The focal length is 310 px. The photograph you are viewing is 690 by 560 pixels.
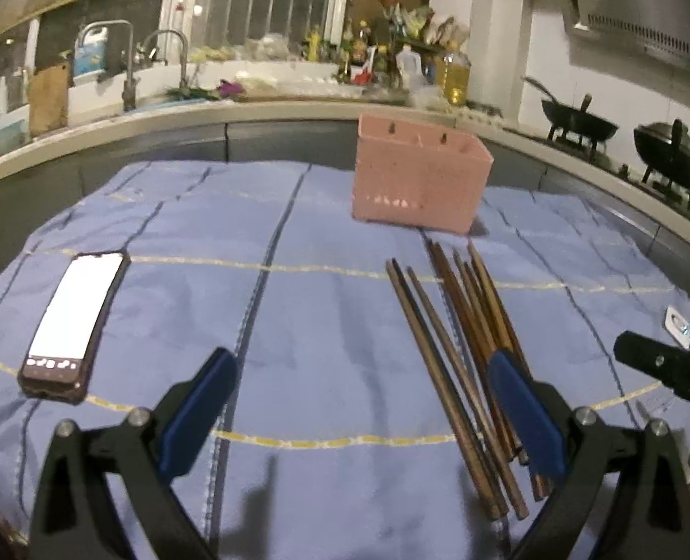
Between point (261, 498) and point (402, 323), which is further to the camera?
point (402, 323)

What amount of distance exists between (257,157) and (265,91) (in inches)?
15.15

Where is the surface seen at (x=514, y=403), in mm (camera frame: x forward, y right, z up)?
(82, 53, -40)

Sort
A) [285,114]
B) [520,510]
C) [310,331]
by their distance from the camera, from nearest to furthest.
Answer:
[520,510], [310,331], [285,114]

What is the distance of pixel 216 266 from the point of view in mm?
263

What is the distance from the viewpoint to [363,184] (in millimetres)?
340

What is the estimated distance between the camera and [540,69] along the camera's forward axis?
3.070 feet

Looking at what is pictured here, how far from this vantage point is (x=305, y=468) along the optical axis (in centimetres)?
14.2

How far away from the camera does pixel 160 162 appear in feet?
1.614

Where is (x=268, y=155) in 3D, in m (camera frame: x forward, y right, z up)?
(0.705, -0.192, 0.308)

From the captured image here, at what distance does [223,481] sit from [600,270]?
505 mm

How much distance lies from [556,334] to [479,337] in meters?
0.091

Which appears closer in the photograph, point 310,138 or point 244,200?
point 244,200

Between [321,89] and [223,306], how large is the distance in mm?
812

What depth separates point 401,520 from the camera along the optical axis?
0.122m

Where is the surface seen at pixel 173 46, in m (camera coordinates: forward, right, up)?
(0.786, -0.682, 0.884)

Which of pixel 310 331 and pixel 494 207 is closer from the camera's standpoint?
pixel 310 331

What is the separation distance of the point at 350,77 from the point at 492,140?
0.695m

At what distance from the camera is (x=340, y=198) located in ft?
1.365

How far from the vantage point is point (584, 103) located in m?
0.569

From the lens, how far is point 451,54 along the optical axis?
37.17 inches

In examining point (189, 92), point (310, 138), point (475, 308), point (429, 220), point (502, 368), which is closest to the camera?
point (502, 368)

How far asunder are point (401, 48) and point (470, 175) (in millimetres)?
1119
